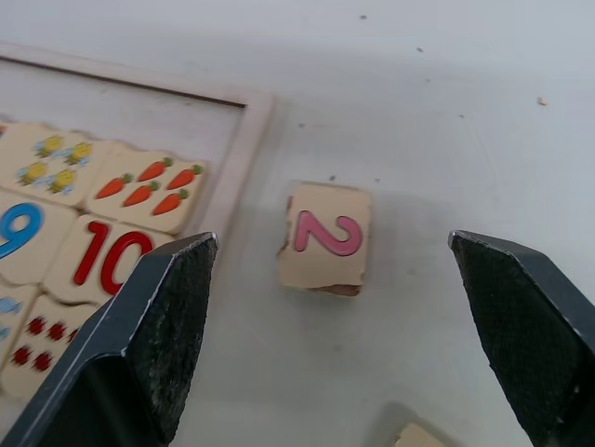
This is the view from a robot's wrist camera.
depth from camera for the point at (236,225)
12.1 cm.
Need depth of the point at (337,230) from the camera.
11.9 cm.
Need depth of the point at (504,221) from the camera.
12.0 cm.
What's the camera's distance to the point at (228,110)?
13.9 cm.
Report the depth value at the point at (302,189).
12.6 cm.
